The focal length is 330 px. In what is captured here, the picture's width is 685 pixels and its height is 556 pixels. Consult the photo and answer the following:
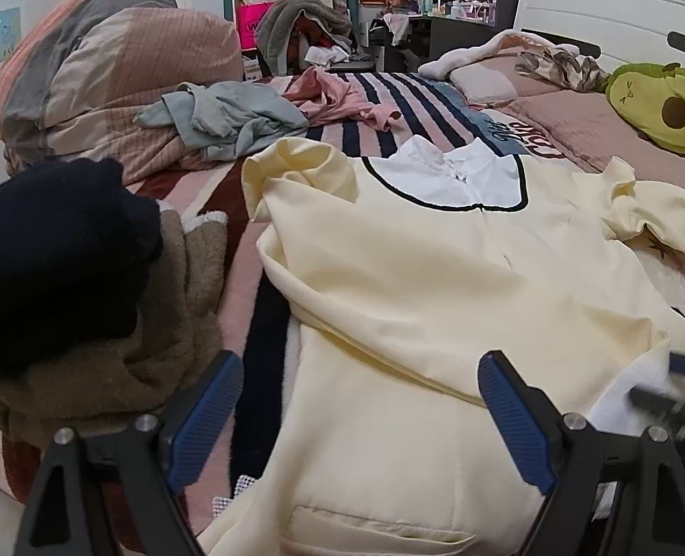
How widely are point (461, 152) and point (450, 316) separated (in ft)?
1.164

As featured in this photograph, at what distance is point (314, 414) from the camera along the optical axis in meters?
0.176

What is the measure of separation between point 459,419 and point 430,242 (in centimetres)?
13.9

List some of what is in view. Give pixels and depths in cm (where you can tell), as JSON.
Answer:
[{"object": "brown knit", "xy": [111, 358], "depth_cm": 14.6}, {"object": "pale yellow garment", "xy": [417, 288], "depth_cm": 25.1}, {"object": "rolled duvet", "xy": [111, 68], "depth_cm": 38.4}, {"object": "avocado plush", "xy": [670, 111]}]

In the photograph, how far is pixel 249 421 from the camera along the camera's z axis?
0.194 m

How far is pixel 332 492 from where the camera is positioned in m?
0.146

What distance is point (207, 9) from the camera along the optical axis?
198.0cm

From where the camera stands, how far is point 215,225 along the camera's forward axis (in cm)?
31.6

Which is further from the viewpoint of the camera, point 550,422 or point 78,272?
point 78,272

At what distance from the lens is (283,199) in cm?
28.1

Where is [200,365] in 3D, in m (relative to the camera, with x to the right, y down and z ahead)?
(-0.096, 0.059, 0.203)

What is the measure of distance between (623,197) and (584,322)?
258mm

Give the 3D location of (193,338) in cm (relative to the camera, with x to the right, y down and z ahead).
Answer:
(-10.4, 4.2, 21.1)

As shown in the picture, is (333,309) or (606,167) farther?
(606,167)

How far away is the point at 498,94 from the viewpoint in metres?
0.748

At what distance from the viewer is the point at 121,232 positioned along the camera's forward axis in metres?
0.124

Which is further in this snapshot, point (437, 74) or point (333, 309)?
point (437, 74)

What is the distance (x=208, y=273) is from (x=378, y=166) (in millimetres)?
292
